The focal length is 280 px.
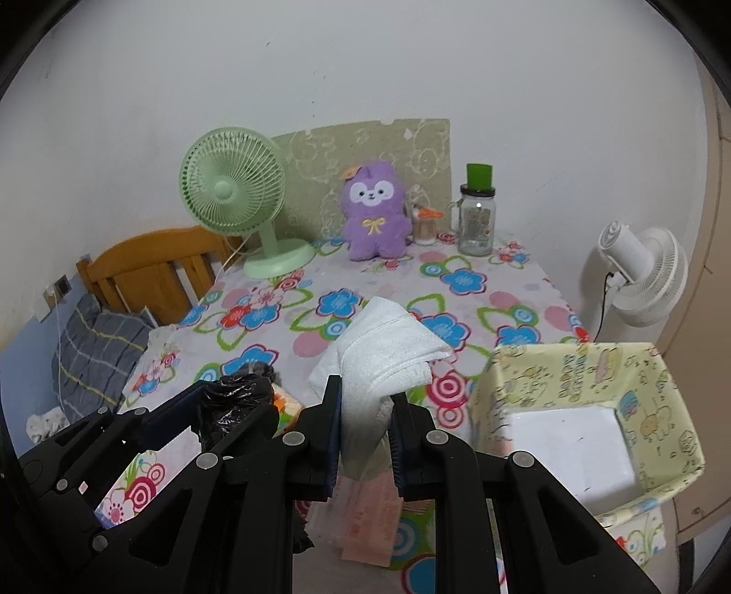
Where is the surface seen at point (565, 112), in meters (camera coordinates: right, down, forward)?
(0.499, -0.495, 0.421)

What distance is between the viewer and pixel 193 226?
699mm

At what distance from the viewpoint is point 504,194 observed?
0.59m

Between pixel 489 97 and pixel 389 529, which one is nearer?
pixel 389 529

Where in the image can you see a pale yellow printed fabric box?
(648,397)

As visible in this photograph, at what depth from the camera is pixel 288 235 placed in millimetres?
719

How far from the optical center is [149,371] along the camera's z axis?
0.38 meters

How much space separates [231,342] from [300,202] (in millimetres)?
412

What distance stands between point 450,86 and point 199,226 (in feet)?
2.43

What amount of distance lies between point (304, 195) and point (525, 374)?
63.0 cm

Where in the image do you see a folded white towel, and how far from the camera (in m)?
[388, 352], 0.105 m

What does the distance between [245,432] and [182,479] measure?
0.169 ft

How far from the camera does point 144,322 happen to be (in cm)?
82.7

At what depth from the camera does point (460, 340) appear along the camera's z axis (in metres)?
0.36

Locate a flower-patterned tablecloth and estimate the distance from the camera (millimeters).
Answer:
(461, 279), 484 millimeters

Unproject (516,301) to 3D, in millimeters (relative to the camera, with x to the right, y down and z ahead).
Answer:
(251, -18, 413)

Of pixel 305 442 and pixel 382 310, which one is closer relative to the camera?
pixel 305 442

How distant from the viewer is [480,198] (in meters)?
0.47

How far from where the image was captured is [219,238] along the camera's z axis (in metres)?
0.69

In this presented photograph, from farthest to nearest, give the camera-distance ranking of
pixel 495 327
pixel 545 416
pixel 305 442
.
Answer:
pixel 495 327 → pixel 545 416 → pixel 305 442
